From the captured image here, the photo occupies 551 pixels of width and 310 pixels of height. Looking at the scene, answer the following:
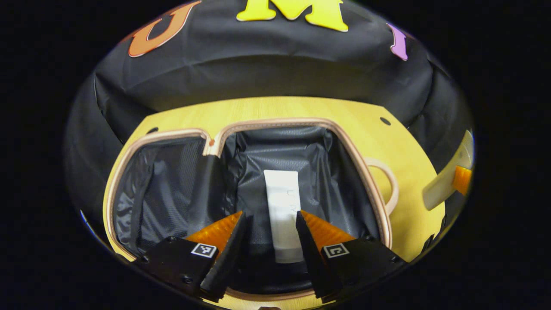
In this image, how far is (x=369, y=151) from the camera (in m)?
0.292

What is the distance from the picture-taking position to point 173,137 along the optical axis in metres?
0.211

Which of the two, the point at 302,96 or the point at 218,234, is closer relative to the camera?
the point at 218,234

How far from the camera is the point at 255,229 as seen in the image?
175 millimetres

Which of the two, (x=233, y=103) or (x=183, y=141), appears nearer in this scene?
(x=183, y=141)

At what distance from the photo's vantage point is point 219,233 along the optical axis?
8.9 cm

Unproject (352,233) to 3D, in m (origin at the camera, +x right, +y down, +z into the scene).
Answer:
(0.118, 0.131, 0.150)

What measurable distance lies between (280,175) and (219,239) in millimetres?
163

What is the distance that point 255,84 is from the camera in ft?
1.207

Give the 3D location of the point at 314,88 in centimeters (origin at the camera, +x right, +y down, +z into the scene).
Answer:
(13.8, -26.6, 40.1)

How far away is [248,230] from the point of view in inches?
6.79

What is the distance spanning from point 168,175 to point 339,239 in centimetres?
24.6

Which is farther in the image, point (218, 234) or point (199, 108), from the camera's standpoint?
point (199, 108)

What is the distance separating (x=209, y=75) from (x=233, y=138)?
28.5 centimetres

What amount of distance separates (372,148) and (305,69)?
330 millimetres

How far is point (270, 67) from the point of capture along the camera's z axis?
32.2cm

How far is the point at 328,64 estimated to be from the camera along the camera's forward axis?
0.315 m

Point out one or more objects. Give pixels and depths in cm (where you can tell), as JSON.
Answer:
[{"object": "suitcase", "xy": [389, 223]}, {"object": "white tube", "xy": [284, 215], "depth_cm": 18.3}]
